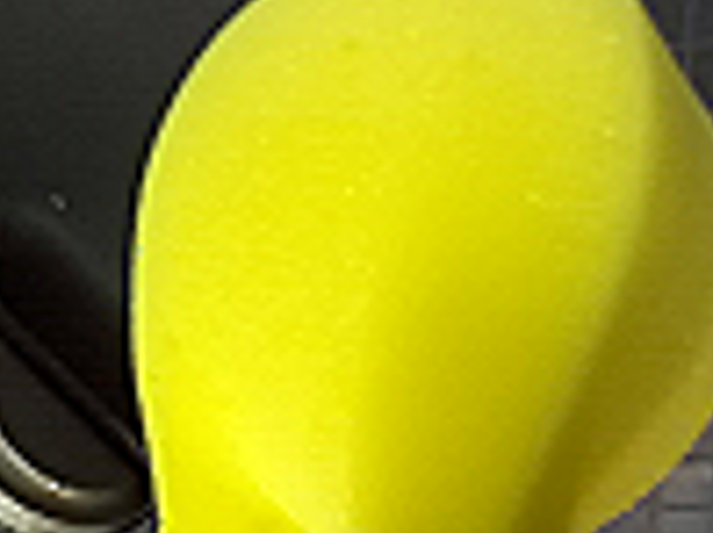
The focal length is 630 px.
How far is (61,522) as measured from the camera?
0.284 meters

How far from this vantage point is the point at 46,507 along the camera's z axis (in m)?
0.280

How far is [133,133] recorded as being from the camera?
12.14 inches

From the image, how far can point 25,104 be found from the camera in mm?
327

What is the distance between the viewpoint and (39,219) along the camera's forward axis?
335mm

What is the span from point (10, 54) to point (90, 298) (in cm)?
13.7

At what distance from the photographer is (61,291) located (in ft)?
1.065

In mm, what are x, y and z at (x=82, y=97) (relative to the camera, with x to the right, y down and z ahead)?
(-141, -87, 314)

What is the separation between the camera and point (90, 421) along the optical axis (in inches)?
12.36

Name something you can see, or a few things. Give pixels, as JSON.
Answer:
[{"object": "sponge", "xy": [450, 298]}]

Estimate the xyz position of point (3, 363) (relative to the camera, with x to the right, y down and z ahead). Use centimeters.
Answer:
(-18.2, 5.0, 30.3)

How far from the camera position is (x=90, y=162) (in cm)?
32.0

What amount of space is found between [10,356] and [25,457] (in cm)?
5.8

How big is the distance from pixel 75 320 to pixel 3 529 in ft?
0.357
